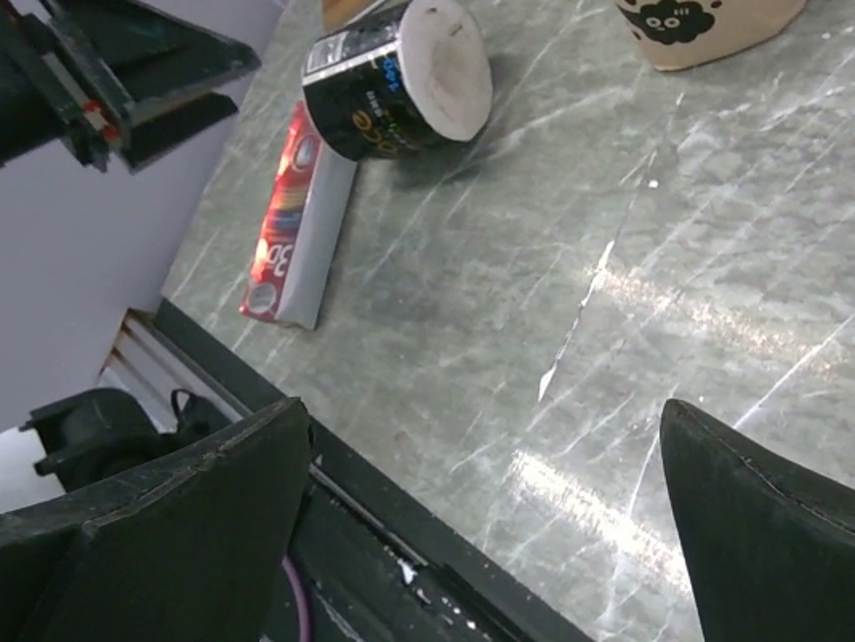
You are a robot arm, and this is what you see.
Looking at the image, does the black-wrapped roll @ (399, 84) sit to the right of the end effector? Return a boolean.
False

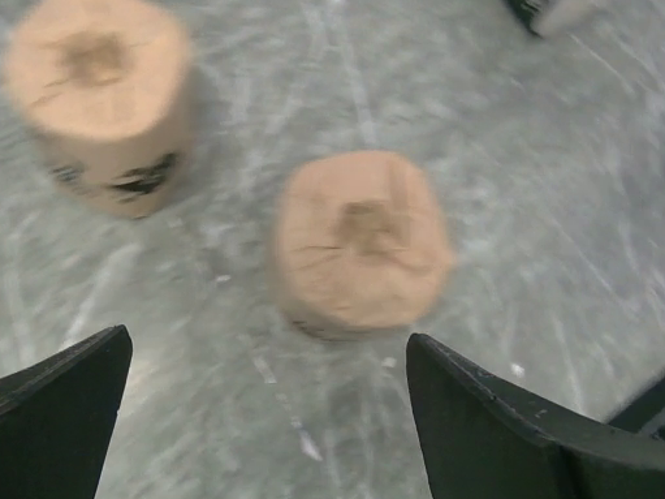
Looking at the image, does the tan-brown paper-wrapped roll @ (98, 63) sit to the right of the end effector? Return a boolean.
False

